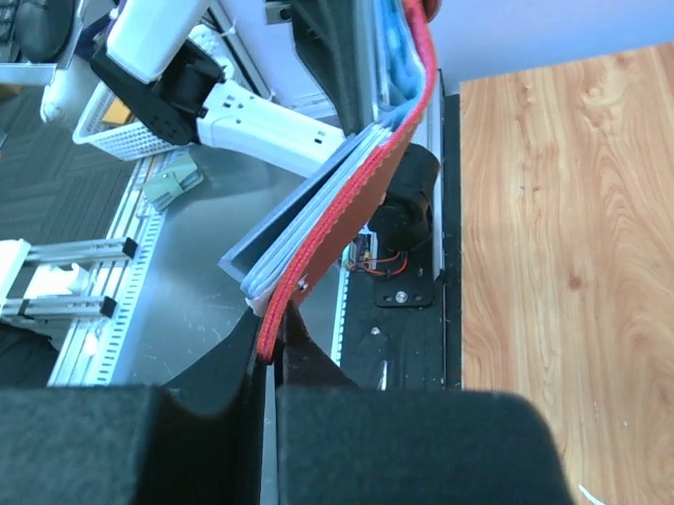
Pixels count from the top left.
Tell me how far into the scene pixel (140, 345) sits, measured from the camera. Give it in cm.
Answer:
64.1 centimeters
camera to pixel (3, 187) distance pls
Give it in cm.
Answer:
268.7 centimeters
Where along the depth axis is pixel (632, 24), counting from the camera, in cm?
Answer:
63.8 centimeters
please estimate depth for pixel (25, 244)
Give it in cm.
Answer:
80.8 centimeters
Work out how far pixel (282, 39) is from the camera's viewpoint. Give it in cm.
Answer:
70.7 centimeters
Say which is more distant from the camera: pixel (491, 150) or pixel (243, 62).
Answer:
Pixel (243, 62)
